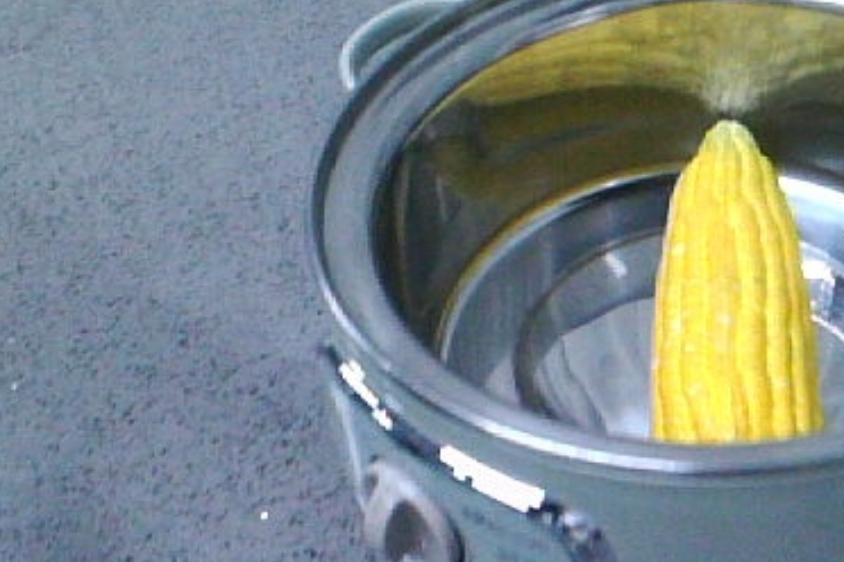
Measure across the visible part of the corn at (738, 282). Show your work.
Real size: about 4.6 cm
Endpoints: (659, 282), (804, 282)
Apparent size = 804 - 659 = 145 px
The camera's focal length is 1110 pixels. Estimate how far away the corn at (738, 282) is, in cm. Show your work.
Distance = focal length * real size / apparent size = 1110 * 4.6 / 145 = 35.2 cm
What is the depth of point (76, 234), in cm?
55.7
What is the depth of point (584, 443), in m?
0.27
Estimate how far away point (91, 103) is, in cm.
62.7
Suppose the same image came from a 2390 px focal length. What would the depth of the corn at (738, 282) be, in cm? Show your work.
Distance = focal length * real size / apparent size = 2390 * 4.6 / 145 = 75.8 cm
